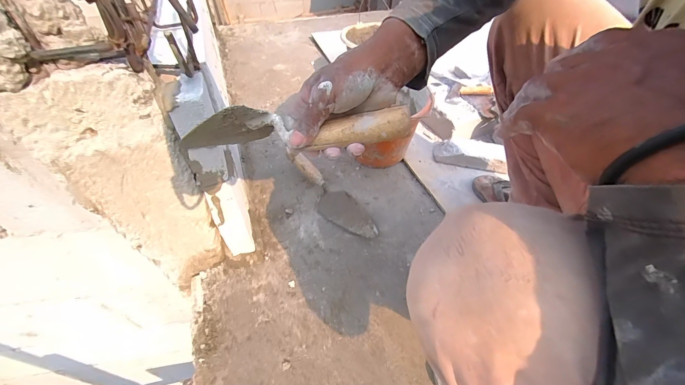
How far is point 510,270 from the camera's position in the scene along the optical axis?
0.492ft

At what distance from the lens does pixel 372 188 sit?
725 mm

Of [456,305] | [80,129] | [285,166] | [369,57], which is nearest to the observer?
[456,305]

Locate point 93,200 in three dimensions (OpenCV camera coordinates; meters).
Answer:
(-0.321, 0.010, 0.377)

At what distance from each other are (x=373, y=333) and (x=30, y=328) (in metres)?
0.757

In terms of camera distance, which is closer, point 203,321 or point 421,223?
point 203,321

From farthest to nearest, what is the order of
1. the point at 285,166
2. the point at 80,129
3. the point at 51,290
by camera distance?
the point at 285,166 → the point at 51,290 → the point at 80,129

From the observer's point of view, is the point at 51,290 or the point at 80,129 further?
the point at 51,290

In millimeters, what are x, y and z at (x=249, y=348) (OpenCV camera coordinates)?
(-150, 251, 470)

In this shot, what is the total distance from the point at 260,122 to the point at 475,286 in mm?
280

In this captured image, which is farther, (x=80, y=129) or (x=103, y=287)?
(x=103, y=287)

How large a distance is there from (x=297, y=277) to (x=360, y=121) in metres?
0.373

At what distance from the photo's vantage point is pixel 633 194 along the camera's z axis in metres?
0.116

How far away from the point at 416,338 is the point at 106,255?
53.3 cm

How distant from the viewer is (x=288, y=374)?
0.451 m

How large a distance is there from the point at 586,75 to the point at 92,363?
1.233m

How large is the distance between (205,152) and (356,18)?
5.714ft

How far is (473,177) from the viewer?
0.755 meters

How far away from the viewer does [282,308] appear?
0.520m

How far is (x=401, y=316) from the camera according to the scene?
51.9 centimetres

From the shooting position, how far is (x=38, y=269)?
0.488 metres

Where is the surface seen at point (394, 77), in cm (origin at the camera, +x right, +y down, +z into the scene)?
(5.1, -11.2, 28.3)

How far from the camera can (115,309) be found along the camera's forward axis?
2.047ft
